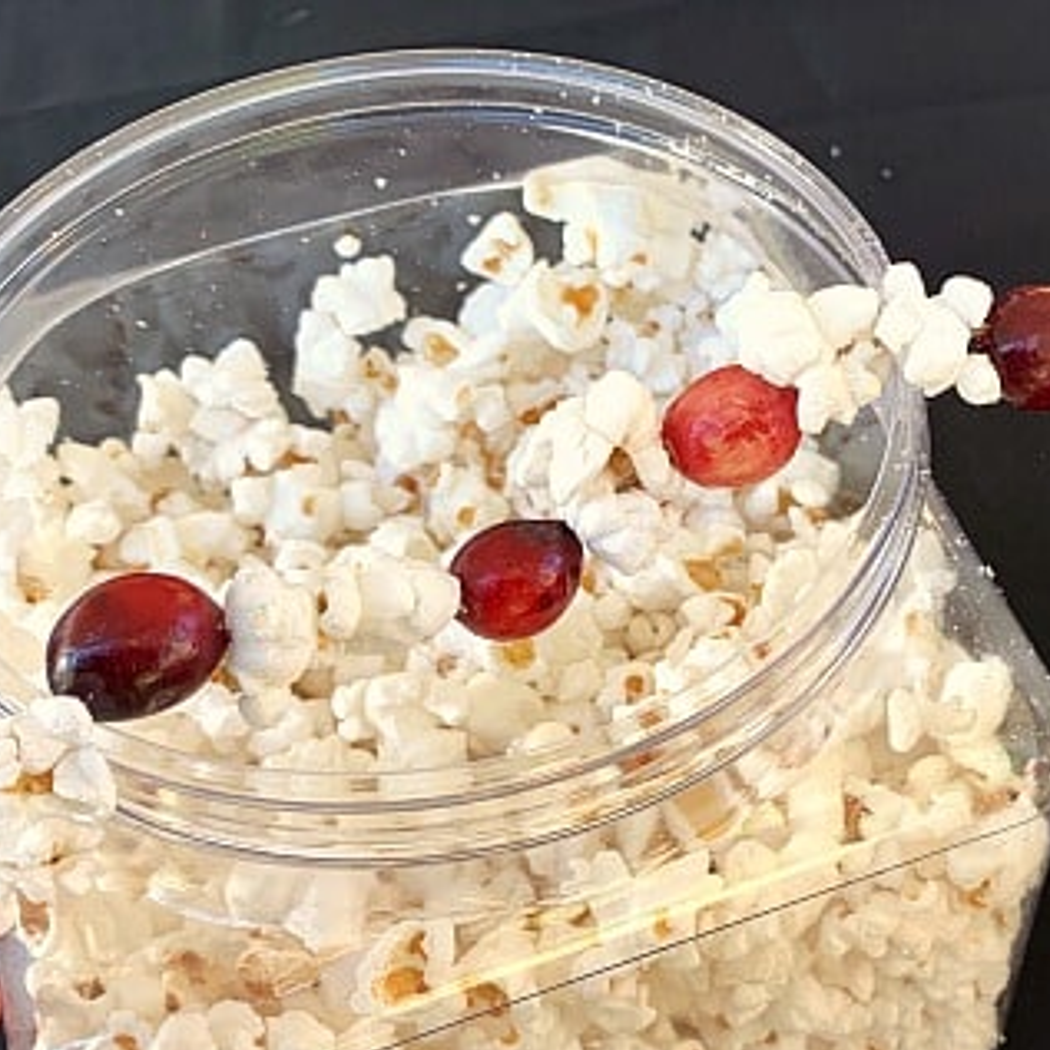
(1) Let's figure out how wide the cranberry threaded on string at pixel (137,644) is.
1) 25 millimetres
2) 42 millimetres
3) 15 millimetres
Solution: 3) 15 millimetres
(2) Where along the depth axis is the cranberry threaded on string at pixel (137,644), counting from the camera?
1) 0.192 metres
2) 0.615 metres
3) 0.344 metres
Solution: 3) 0.344 metres
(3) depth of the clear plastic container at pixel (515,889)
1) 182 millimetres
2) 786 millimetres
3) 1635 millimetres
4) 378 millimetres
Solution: 4) 378 millimetres
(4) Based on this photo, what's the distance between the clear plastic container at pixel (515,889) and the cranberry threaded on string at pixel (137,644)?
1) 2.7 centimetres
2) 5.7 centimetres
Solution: 2) 5.7 centimetres
